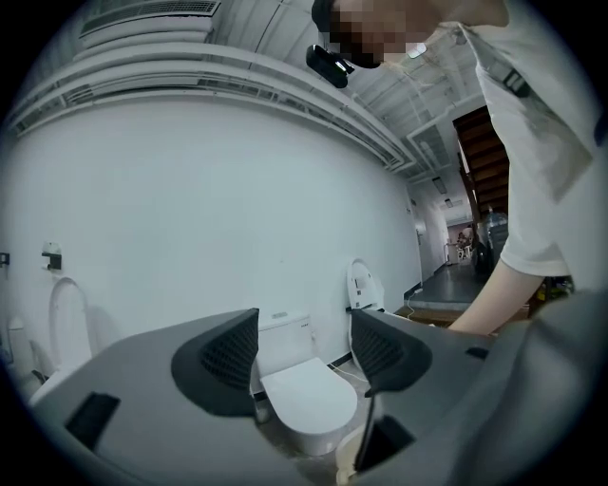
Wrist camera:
What's the extra depth of the surface at x=391, y=183 beyond the surface at x=346, y=323?
104.2 centimetres
Work out how far the surface at x=260, y=116 is from the camera's viewpoint.
108.6 centimetres
Does the camera see the surface at x=362, y=196 at a greater distance than the surface at x=284, y=144?
yes
how far between the surface at x=284, y=144 and the surface at x=362, y=196
105.4 centimetres
is the surface at x=344, y=362 behind the surface at x=321, y=153 depth-wise
no
